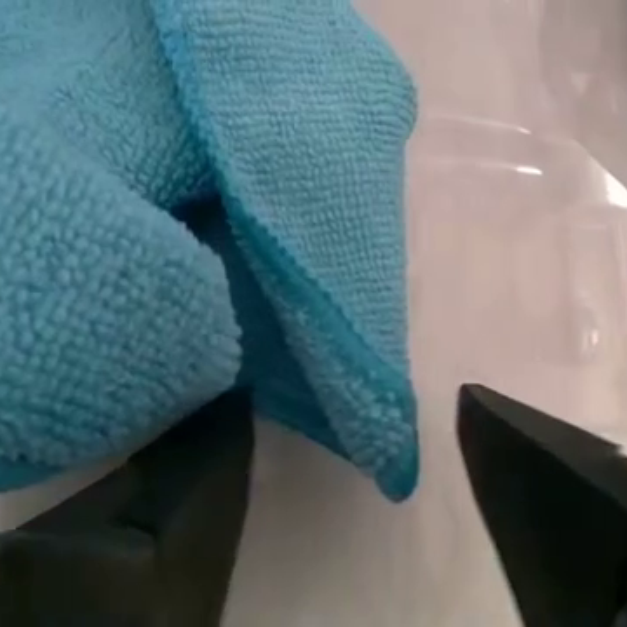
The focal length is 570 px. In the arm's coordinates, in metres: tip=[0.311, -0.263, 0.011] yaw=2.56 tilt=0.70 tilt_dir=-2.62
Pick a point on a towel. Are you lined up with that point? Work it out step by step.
Towel: at (87, 331)
Spot straight below the gripper: (351, 417)
Error right in the image ≈ -0.049 m
Error up in the image ≈ 0.005 m
Image right, in the arm's axes = (cos(yaw), sin(yaw)) = (cos(2.56), sin(2.56)) = (-0.836, 0.549)
Image up, in the arm's axes = (-sin(yaw), cos(yaw)) = (-0.549, -0.836)
Move = error right * image right + error up * image up = -0.049 * (-0.836, 0.549) + 0.005 * (-0.549, -0.836) = (0.038, -0.031) m
Goal = tip + move = (0.311, -0.263) + (0.038, -0.031) = (0.349, -0.294) m
Length of the move = sqrt(0.038^2 + (-0.031)^2) = 0.049 m
Lined up (within 0.02 m)? 0.049 >= 0.02, so no
